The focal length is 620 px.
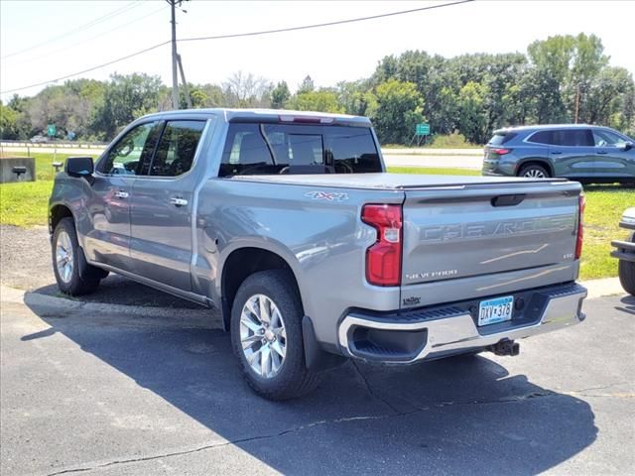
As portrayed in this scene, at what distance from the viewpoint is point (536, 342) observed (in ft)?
18.1

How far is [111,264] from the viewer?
612cm

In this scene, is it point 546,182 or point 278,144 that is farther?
point 278,144

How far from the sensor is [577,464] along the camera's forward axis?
11.2ft

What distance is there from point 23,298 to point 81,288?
74 cm

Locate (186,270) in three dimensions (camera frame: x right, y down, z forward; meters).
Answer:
(-1.06, 0.26, 4.99)

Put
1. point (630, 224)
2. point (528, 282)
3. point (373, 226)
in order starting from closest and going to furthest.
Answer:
point (373, 226), point (528, 282), point (630, 224)

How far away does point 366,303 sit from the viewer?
3.42 meters

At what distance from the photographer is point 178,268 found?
16.7 ft

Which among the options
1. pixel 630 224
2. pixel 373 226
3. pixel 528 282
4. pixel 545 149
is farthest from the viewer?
pixel 545 149

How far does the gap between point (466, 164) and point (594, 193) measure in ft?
50.8

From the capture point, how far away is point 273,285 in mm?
4090

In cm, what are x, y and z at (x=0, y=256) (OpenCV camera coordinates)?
(-468, 27, 910)

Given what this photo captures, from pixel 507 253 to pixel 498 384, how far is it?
1277 mm

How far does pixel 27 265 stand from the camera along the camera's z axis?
8.61 meters

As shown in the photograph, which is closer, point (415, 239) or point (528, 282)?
point (415, 239)

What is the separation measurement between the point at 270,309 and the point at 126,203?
2.19 m

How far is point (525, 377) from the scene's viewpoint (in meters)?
4.74

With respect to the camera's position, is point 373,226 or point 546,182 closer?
point 373,226

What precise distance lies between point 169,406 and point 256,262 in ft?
3.87

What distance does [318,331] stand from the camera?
373 cm

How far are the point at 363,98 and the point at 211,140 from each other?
73.1 m

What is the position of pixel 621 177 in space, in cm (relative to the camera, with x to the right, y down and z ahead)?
(740, -148, 1501)
